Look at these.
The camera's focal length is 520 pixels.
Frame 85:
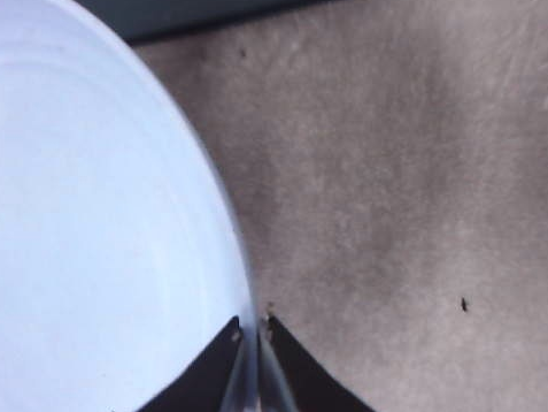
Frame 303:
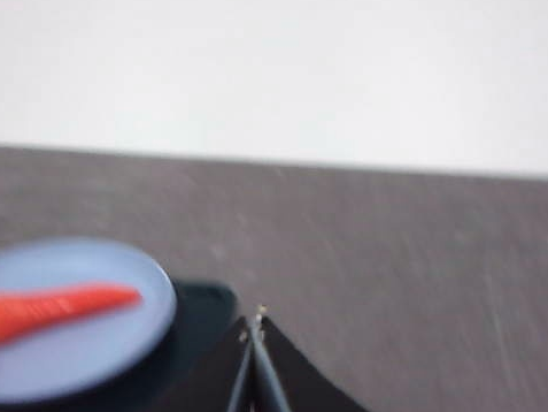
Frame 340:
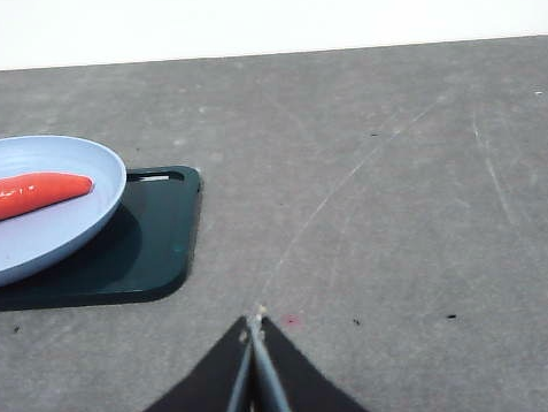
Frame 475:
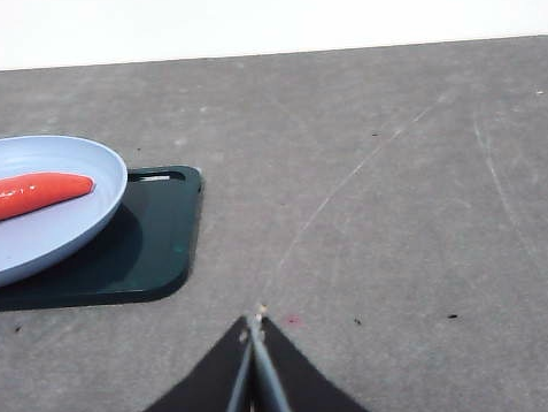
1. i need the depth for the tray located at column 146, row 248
approx. 13.8 inches
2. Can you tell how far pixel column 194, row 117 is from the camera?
approx. 21.9 inches
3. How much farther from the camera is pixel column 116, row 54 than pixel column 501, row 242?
approx. 15.2 inches
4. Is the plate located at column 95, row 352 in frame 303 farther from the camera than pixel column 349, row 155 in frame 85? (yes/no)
yes
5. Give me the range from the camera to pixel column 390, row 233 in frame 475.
approx. 14.3 inches
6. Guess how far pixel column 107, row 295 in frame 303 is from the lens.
approx. 17.1 inches
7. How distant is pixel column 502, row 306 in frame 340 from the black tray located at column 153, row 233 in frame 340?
approx. 9.0 inches
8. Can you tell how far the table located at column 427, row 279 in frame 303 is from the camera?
approx. 20.9 inches
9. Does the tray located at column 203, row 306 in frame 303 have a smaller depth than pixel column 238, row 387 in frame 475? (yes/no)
no
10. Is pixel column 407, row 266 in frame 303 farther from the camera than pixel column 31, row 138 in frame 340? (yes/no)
yes
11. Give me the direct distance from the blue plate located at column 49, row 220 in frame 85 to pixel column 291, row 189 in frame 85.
approx. 4.9 inches
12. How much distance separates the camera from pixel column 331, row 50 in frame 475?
approx. 29.0 inches
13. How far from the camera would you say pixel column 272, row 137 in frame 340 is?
approx. 19.9 inches
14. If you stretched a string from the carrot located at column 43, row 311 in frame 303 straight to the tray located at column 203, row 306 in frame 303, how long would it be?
approx. 5.3 inches
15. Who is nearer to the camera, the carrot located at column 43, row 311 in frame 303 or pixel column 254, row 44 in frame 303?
the carrot located at column 43, row 311 in frame 303
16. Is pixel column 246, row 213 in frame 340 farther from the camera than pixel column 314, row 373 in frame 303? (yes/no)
yes
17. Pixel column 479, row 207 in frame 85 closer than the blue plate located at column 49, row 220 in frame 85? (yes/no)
no
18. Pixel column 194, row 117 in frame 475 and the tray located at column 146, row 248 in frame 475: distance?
approx. 9.5 inches
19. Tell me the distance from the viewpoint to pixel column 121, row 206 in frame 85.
approx. 6.5 inches
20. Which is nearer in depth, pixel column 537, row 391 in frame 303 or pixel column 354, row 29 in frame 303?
pixel column 537, row 391 in frame 303
